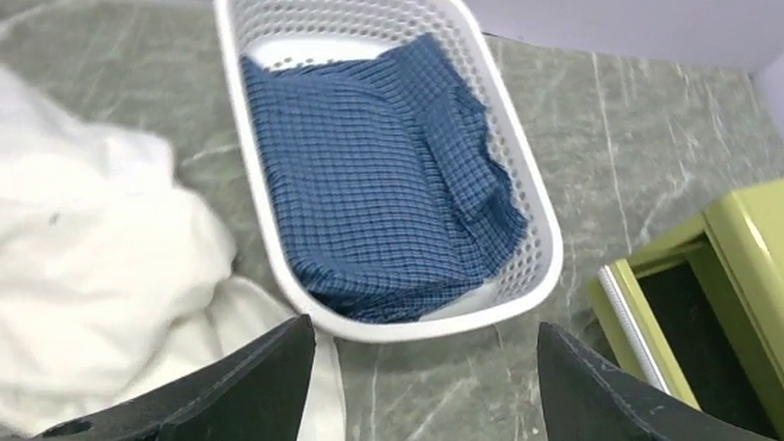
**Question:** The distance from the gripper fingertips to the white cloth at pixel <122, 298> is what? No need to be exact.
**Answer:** roughly 28 centimeters

